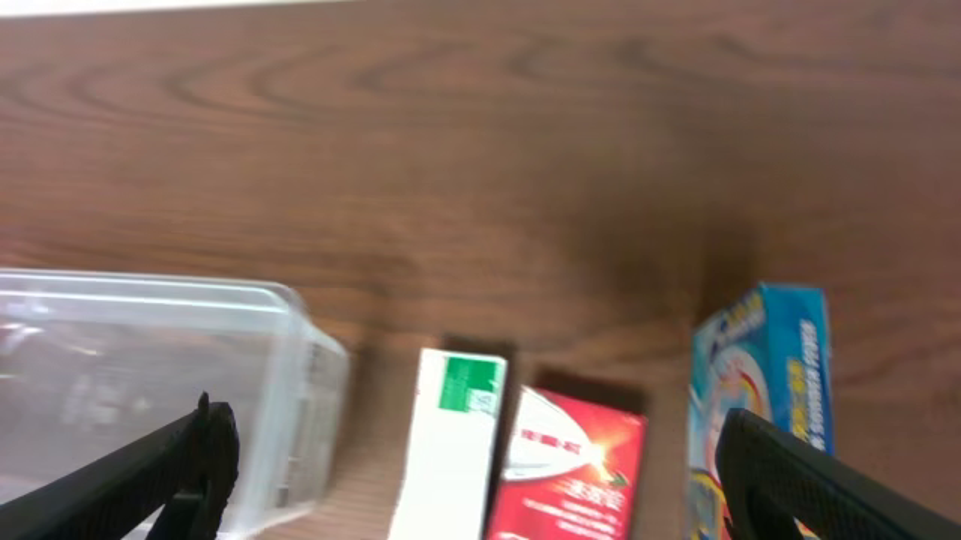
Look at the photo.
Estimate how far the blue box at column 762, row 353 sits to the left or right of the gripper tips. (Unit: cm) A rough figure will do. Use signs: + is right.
+12
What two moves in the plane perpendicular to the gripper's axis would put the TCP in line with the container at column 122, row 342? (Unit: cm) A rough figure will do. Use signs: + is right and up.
-27, -13
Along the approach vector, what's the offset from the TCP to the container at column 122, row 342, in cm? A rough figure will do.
24
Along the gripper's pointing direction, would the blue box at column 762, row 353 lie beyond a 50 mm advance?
Yes.
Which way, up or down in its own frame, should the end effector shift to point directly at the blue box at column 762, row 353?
down
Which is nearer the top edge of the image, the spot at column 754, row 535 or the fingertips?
The fingertips.
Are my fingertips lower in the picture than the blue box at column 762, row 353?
Yes.
